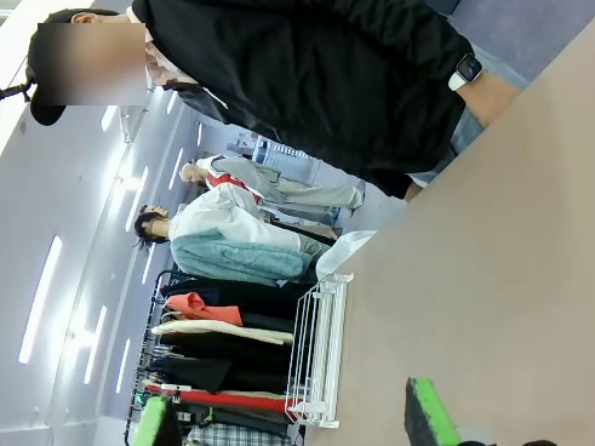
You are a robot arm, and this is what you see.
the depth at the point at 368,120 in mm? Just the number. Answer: 775
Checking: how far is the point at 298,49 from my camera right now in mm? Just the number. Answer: 736
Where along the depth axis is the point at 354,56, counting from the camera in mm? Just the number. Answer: 737
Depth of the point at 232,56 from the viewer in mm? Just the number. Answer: 731
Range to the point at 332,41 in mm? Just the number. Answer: 734
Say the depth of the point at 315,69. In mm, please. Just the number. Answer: 747
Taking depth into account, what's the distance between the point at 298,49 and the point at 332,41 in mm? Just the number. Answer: 61
